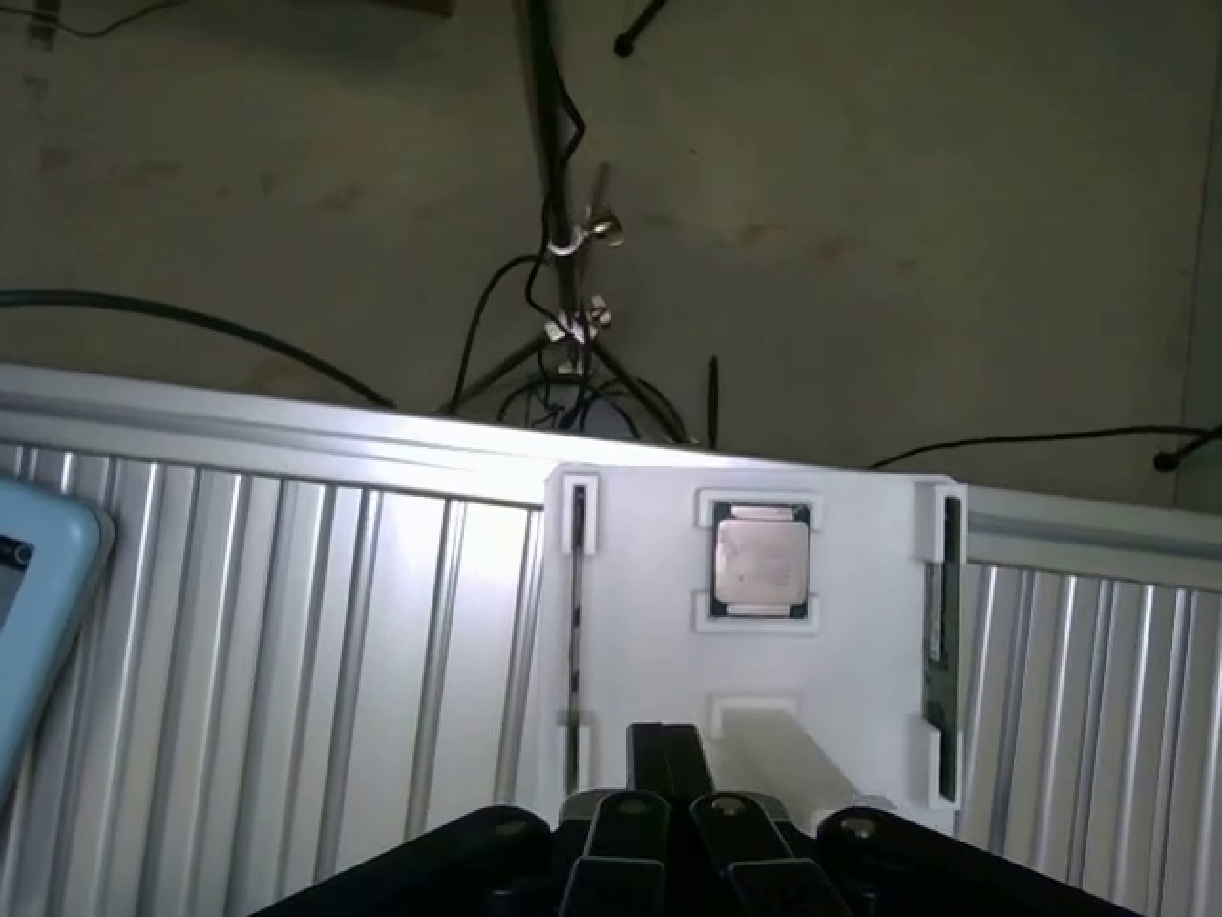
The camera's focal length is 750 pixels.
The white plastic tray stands 11.6 centimeters high.
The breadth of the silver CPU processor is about 4.3 centimeters.
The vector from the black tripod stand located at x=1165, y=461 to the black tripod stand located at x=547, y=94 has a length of 135.5 centimeters.
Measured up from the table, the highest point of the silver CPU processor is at 2.3 centimeters.
